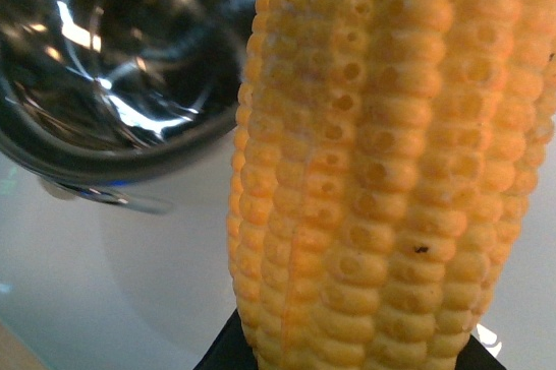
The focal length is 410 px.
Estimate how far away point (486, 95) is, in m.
0.055
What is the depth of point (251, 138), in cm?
6.6
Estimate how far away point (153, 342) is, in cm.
30.9
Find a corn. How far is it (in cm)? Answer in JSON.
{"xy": [408, 56], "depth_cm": 5.5}
